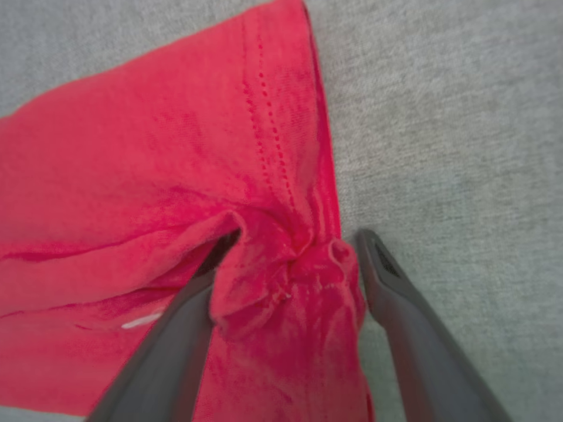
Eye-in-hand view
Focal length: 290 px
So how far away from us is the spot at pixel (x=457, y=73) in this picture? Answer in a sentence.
The spot at pixel (x=457, y=73) has a depth from the camera of 77 mm.
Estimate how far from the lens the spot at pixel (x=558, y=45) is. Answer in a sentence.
The z-distance from the camera to the spot at pixel (x=558, y=45) is 69 mm.
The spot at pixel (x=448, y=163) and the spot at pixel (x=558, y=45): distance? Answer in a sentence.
The spot at pixel (x=448, y=163) and the spot at pixel (x=558, y=45) sit about 39 mm from each other.
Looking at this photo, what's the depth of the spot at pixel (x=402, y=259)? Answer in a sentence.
As far as I can tell, the spot at pixel (x=402, y=259) is 93 mm from the camera.
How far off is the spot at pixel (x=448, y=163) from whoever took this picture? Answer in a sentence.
Looking through the camera, the spot at pixel (x=448, y=163) is about 82 mm away.
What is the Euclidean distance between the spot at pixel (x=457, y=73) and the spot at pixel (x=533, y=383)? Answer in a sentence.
In the real scene, the spot at pixel (x=457, y=73) and the spot at pixel (x=533, y=383) are separated by 102 mm, point to point.
